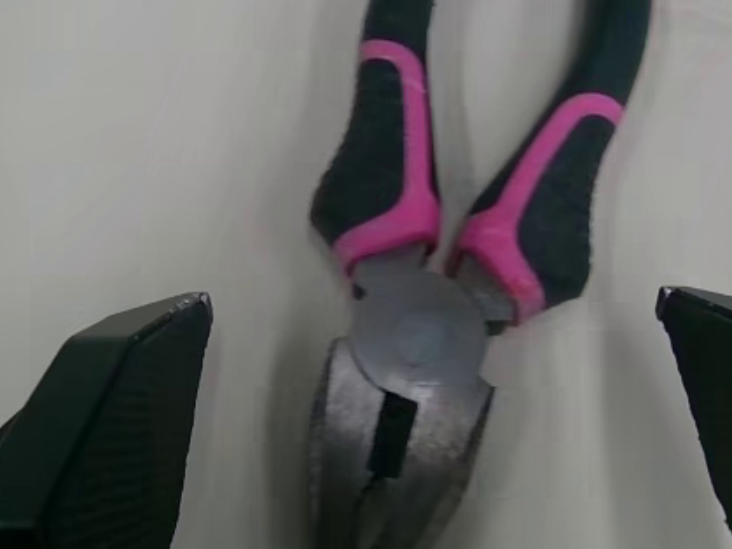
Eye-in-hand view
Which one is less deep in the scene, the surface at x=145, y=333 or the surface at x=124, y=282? surface at x=145, y=333
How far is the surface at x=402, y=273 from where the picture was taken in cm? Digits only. 11.1
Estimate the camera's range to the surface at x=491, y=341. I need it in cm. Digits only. 12.0
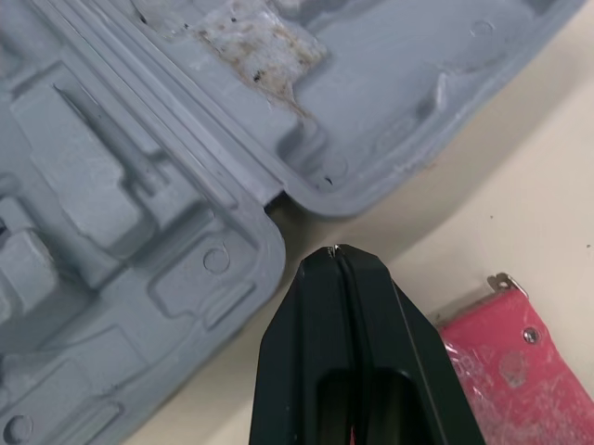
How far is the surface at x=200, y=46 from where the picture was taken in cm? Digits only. 12.3
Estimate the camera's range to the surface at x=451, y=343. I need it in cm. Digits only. 9.6
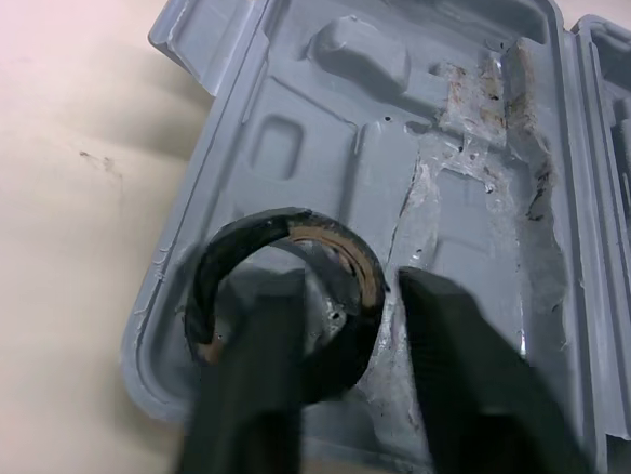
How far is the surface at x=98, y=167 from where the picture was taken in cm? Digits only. 12.3
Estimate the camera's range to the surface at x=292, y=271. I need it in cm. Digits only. 10.7
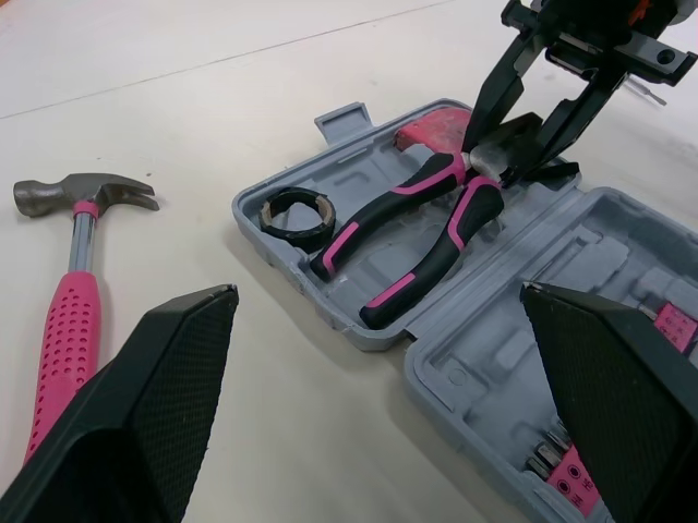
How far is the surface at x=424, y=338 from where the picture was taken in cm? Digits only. 18.6
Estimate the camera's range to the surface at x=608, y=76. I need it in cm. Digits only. 20.7
